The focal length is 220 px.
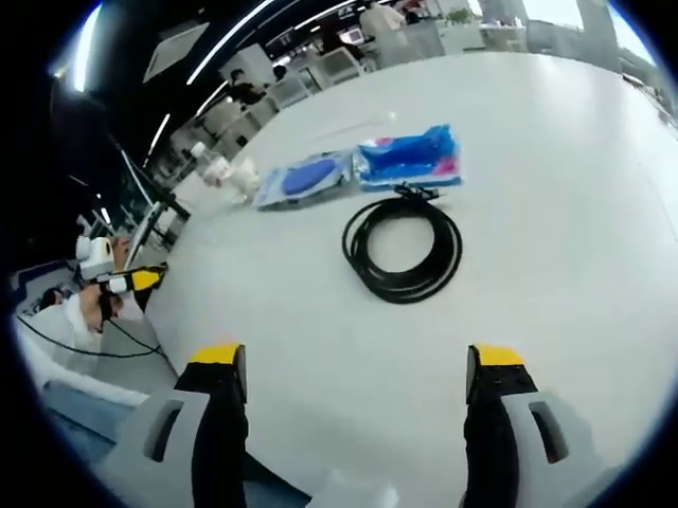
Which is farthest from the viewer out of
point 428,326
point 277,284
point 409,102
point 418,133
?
point 409,102

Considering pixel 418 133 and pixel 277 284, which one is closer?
pixel 277 284

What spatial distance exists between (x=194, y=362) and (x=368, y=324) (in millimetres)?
139

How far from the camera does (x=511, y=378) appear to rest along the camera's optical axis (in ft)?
0.211

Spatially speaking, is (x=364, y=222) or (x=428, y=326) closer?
(x=428, y=326)

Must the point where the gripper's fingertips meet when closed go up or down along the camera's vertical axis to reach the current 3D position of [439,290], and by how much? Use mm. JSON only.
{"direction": "up", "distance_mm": 21}

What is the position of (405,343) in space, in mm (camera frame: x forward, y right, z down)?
(158, 42, 74)

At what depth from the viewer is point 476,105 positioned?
0.296 metres

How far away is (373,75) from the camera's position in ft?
2.326

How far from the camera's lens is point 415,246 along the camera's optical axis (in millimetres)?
204

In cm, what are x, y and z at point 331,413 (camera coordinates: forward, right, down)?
(14.7, -1.7, 13.6)

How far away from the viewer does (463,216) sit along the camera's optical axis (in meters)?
0.197

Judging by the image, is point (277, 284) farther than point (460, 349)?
Yes

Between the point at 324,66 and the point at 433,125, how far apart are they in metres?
2.588

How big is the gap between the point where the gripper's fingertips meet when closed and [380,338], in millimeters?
47

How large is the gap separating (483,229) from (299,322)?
199 millimetres

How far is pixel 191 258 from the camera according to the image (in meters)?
0.458

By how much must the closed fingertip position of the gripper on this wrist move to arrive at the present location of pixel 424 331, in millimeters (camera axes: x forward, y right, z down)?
(30, 45, 9)

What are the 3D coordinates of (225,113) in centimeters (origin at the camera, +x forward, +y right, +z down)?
(374.9, -280.3, -299.1)

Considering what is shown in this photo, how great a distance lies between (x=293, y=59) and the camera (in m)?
2.354

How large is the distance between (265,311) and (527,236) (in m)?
0.284

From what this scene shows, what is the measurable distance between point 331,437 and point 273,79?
3.398m

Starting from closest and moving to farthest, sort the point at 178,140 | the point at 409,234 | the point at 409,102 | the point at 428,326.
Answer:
the point at 428,326 < the point at 409,234 < the point at 409,102 < the point at 178,140

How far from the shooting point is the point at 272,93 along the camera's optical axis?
7.797 feet

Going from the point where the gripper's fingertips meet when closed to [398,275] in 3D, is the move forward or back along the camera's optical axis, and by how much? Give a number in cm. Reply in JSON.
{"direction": "forward", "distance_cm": 6.1}

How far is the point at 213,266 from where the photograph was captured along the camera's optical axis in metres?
0.367

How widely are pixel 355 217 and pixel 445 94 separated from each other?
0.366 m
